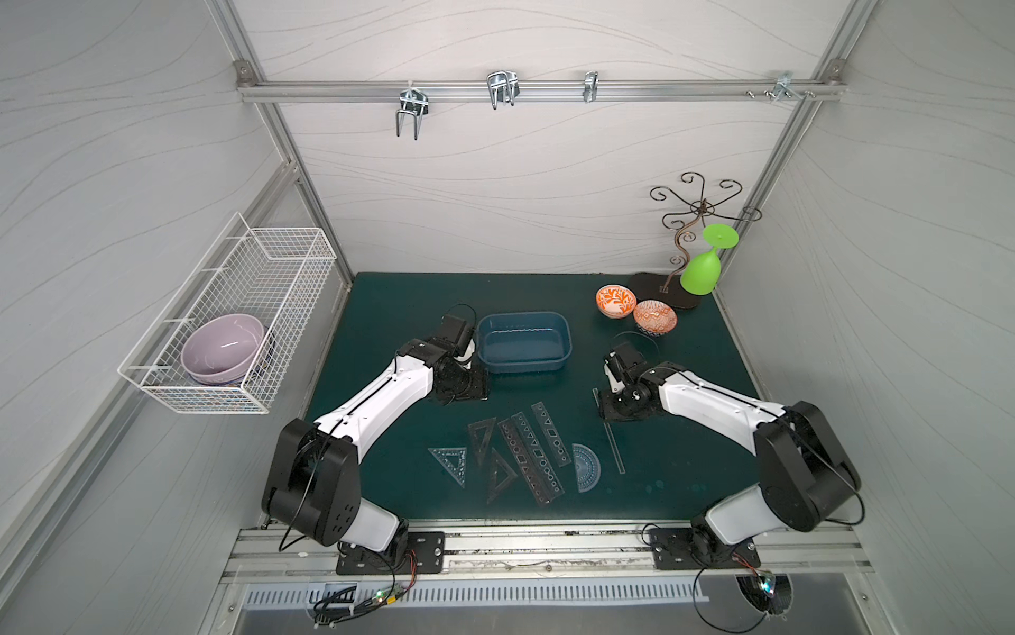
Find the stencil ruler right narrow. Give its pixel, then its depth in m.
(557, 448), 0.885 m
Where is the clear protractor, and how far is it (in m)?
(588, 467), 0.860 m
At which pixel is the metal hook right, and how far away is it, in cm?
(784, 89), 77.6 cm
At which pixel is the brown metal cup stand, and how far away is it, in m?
(666, 288), 1.169 m
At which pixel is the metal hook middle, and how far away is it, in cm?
(503, 83), 77.6 cm
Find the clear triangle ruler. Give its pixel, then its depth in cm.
(453, 460), 86.9 cm
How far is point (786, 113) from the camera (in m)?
0.887
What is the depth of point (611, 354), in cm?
75.4
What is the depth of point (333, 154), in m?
0.946
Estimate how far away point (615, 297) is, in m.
1.149
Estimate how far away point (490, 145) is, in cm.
94.4
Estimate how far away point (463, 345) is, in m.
0.717
